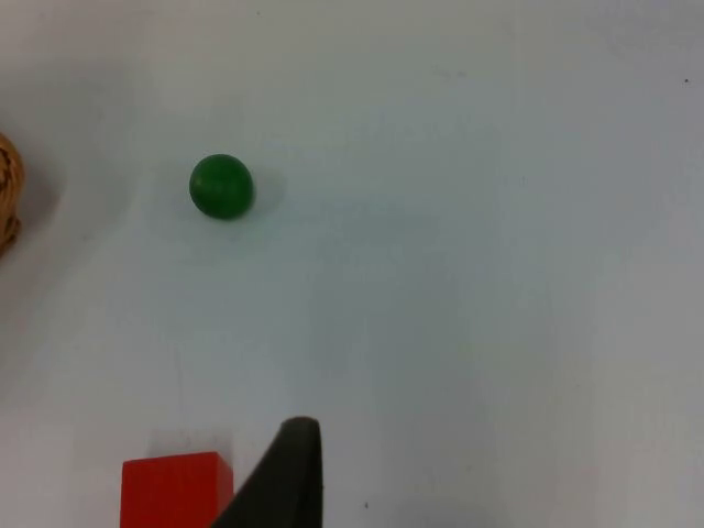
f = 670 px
How far is the ball at (221, 185) from me, looking through this camera?
(A) 29cm
(B) 45cm
B
Guess how far the red cube at (177, 491) is from the lens.
(A) 75cm
(B) 34cm
B
Estimate the distance that separates the ball at (221, 185) and the red cube at (177, 491).
(A) 37cm
(B) 68cm
(C) 20cm
(D) 11cm
C
Distance from camera to pixel (659, 146) minus distance to pixel (620, 382): what is it?
(A) 12cm
(B) 9cm
B
Is pixel (494, 53) further away from the camera than pixel (43, 370)?
(A) Yes
(B) No
A
Pixel (287, 459) is how far from the camera?
(A) 10cm
(B) 16cm
A
What is the depth value of pixel (312, 438)?
(A) 11cm
(B) 4cm
(C) 2cm
(D) 6cm
A
